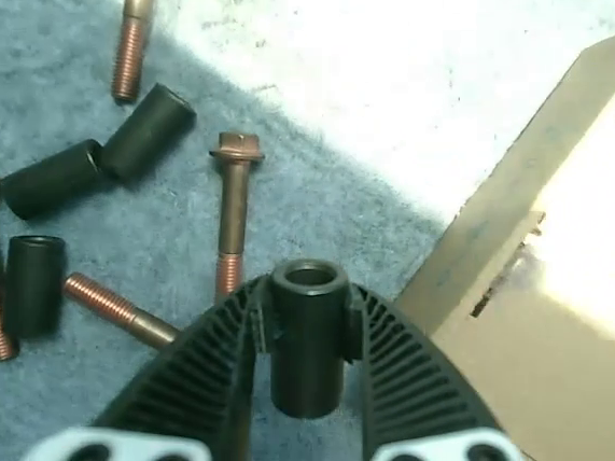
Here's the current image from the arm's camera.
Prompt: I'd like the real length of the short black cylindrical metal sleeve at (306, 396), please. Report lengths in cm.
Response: 3.9 cm

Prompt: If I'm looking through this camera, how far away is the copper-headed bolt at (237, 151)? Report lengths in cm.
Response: 17.5 cm

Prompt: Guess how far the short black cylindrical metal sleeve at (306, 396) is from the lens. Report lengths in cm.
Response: 12.2 cm

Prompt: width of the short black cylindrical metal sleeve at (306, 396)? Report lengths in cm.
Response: 1.7 cm

